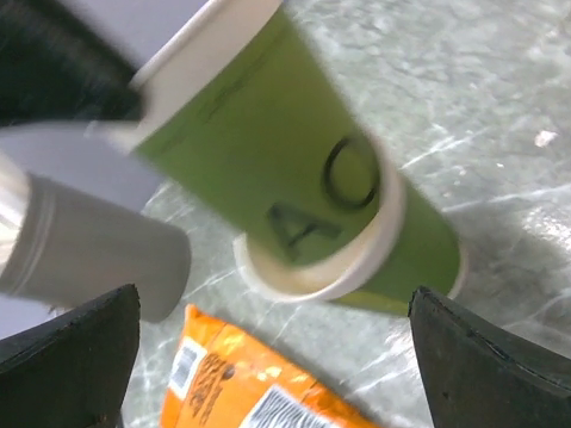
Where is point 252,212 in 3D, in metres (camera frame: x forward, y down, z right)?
(0.173, 0.000, -0.012)

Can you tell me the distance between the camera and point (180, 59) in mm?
137

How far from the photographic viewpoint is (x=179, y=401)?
0.352 meters

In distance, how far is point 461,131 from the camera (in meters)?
0.298

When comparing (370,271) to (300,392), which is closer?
(370,271)

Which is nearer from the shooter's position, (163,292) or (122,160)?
(163,292)

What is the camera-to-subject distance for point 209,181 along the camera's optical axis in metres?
0.164

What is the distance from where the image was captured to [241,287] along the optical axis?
39.9 centimetres

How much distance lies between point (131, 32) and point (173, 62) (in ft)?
1.311

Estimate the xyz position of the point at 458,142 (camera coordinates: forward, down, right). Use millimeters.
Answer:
(297, -45, 109)

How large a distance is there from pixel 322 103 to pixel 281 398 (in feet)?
0.656

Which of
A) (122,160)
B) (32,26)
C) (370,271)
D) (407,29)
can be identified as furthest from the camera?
(122,160)

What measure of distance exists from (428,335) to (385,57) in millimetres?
288

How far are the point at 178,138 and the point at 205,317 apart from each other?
250 millimetres

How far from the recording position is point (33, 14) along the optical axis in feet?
0.377

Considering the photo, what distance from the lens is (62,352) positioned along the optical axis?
9.8 cm

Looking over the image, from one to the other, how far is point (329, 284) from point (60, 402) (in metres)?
0.113

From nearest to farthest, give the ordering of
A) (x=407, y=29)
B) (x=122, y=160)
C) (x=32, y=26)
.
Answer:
(x=32, y=26) < (x=407, y=29) < (x=122, y=160)

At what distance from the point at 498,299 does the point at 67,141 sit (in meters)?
0.477

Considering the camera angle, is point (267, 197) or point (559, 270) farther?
point (559, 270)

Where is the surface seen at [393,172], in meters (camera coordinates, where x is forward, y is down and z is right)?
(0.191, -0.017, 0.044)

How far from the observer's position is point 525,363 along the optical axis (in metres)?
0.083

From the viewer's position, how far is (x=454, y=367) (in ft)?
0.352
